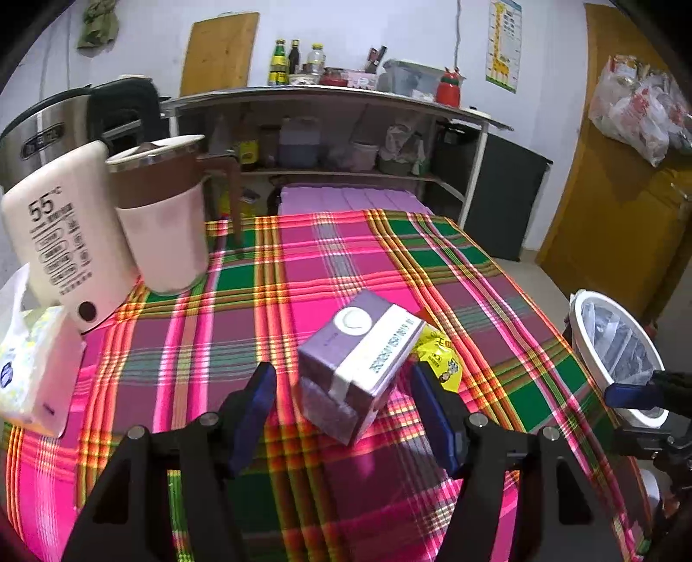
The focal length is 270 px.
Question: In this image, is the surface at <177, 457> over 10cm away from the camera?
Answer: Nope

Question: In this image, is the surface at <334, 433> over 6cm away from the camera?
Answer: Yep

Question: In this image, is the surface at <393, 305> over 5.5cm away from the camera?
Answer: Yep

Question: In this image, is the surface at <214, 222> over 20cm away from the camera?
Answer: Yep

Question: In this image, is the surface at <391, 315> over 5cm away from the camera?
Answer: Yep

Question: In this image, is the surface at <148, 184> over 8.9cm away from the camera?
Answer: Yep

